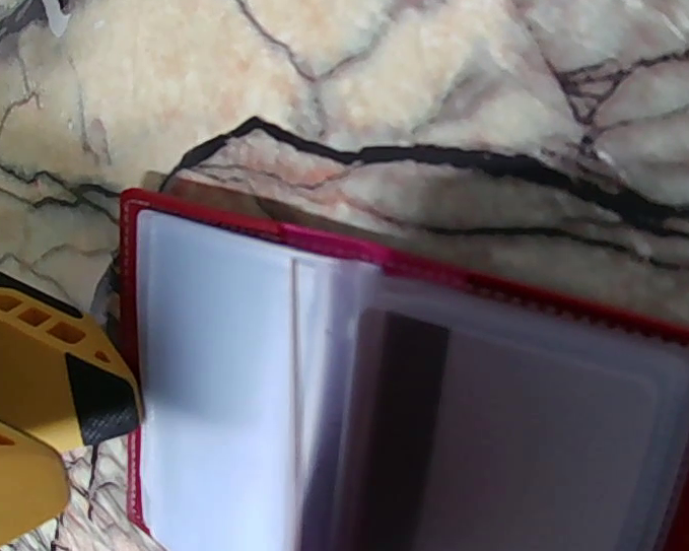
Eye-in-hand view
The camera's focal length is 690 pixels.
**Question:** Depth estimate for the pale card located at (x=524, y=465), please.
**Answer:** Somewhere near 10.1 cm.

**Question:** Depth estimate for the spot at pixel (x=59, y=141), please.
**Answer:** Somewhere near 21.1 cm.

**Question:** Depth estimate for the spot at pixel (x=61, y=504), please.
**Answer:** Somewhere near 13.5 cm.

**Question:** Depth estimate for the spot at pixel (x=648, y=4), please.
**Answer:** Somewhere near 8.9 cm.

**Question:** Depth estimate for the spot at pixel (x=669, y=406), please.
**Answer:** Somewhere near 8.6 cm.

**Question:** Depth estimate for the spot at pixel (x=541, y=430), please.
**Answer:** Somewhere near 9.9 cm.

